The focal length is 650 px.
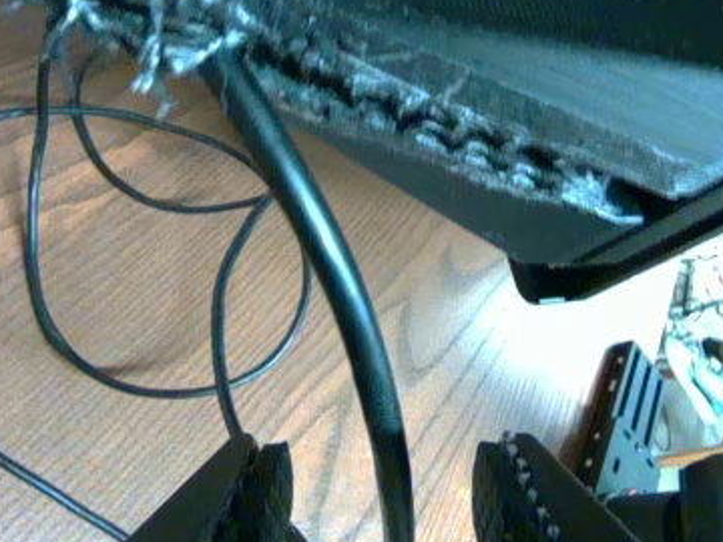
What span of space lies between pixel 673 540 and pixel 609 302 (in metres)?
0.285

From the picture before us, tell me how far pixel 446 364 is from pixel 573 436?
15.2 cm

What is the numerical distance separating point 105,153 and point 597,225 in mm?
339

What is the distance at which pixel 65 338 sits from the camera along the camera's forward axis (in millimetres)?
326

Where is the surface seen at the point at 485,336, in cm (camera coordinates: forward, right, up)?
(52.5, 10.0, -5.2)

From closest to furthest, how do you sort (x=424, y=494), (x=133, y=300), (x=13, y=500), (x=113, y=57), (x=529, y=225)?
(x=529, y=225) < (x=13, y=500) < (x=133, y=300) < (x=113, y=57) < (x=424, y=494)

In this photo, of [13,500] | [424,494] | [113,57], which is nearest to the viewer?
[13,500]

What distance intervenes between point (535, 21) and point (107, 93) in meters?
0.374

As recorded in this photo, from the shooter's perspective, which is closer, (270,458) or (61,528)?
(270,458)

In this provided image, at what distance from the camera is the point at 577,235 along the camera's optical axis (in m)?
0.090

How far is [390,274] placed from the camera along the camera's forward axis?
0.481 meters

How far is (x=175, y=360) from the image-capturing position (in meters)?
0.358

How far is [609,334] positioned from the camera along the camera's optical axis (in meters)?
0.642

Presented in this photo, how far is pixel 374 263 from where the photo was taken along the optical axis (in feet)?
1.553

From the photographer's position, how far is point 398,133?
7.0 centimetres

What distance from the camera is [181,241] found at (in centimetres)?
38.2

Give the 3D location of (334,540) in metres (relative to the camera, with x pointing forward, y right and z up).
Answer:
(0.383, -0.015, -0.155)

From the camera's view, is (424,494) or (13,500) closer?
(13,500)

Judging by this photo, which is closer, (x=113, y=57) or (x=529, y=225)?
(x=529, y=225)

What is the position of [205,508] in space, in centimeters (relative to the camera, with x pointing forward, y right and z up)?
(7.1, -1.7, -2.5)

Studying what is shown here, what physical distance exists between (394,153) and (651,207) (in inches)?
1.33

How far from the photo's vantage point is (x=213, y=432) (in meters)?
0.358

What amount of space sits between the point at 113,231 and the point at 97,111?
73mm
